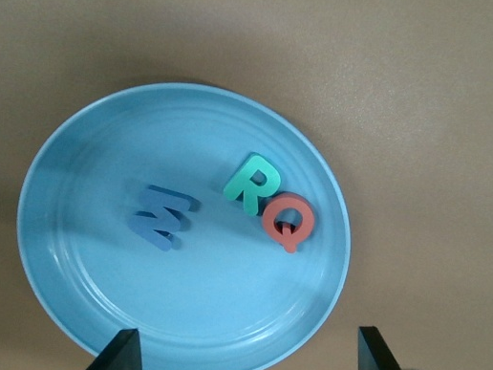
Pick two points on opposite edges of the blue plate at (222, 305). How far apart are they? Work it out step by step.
True size ≈ 19.3 cm
Opposite edges: (31, 165), (337, 298)
Size in pixels = sqrt((337 - 31)^2 + (298 - 165)^2) = 334 px
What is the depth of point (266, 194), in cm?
22.6
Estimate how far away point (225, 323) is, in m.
0.26
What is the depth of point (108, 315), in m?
0.25
